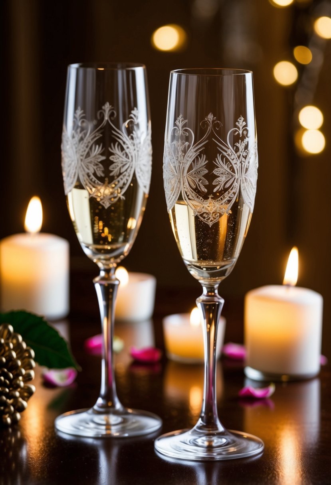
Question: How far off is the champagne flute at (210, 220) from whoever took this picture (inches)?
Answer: 25.6 inches

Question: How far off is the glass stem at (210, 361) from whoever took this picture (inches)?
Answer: 26.8 inches

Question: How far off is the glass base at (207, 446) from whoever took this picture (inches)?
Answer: 26.4 inches

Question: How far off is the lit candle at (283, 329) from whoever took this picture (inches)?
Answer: 33.3 inches

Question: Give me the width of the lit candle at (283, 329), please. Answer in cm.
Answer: 5.6 centimeters

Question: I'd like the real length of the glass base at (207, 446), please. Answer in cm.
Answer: 6.4 centimeters

